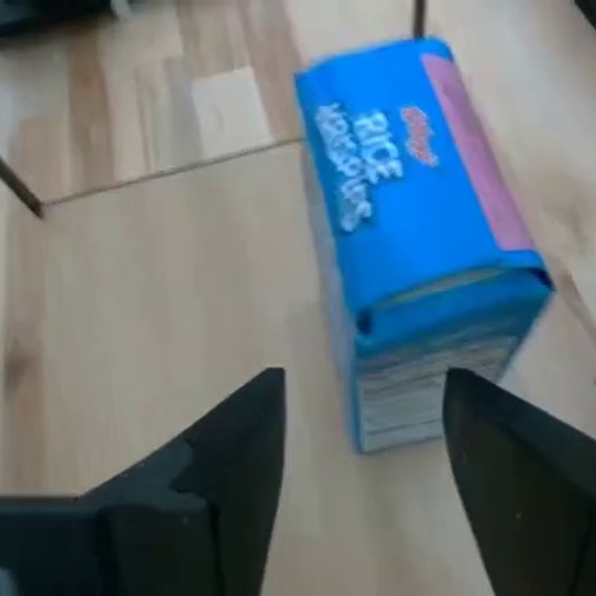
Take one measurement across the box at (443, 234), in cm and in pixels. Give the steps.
Real span ≈ 3.8 cm
Edge pixels: (333, 256), (522, 219)
Apparent span = √((522 − 333)² + (256 − 219)²) = 193 px
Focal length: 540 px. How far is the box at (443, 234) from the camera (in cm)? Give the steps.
Depth = focal length × real span / apparent span = 540 × 3.8 / 193 = 10.6 cm
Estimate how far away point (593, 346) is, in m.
0.27
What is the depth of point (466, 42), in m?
0.37
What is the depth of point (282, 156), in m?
0.28
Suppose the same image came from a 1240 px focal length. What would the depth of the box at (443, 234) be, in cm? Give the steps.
Depth = focal length × real span / apparent span = 1240 × 3.8 / 193 = 24.4 cm
